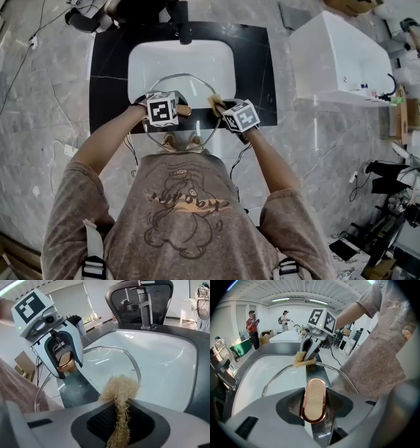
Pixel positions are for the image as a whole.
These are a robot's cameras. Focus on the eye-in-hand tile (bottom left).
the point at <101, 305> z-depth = 366.4 cm.
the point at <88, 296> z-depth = 328.6 cm.
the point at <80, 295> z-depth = 321.2 cm.
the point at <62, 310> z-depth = 320.6 cm.
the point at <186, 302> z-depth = 118.9 cm.
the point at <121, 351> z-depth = 22.9 cm.
